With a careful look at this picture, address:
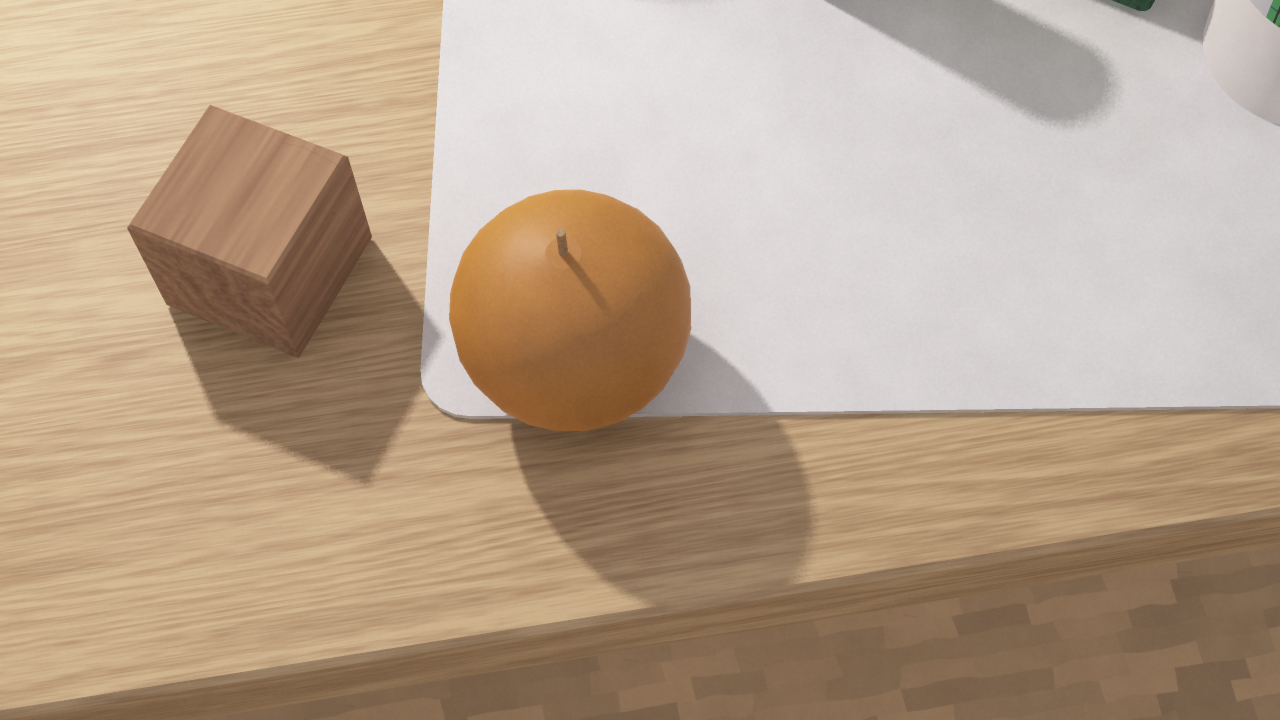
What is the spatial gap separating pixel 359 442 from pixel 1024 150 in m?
0.218

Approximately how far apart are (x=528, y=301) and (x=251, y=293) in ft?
0.282

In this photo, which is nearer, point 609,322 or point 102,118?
point 609,322

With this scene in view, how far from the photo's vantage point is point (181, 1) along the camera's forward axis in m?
0.612

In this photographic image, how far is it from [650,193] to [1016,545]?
0.152m

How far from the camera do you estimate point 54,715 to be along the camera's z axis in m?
0.506

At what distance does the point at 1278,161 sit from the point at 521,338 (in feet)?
0.798

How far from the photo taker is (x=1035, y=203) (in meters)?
0.564

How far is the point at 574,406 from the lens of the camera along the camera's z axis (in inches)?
19.52

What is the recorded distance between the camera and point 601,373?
0.490 metres

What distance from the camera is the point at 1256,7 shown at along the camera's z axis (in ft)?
1.788

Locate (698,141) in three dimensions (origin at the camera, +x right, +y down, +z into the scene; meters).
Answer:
(0.018, -0.067, 0.578)

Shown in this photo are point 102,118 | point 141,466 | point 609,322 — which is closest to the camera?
point 609,322

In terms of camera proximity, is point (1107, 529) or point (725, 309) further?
point (725, 309)

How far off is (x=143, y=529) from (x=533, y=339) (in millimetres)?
129

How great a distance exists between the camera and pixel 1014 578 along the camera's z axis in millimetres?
529

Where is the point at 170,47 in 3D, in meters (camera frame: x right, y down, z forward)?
(-0.150, -0.100, 0.603)

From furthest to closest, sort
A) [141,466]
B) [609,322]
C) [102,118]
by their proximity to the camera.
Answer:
[102,118] → [141,466] → [609,322]

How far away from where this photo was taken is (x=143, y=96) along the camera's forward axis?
23.41 inches

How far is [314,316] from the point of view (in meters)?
0.547

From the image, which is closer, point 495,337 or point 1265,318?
point 495,337

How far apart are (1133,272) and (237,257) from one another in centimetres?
25.7

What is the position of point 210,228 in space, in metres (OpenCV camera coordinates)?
(-0.118, -0.036, 0.517)
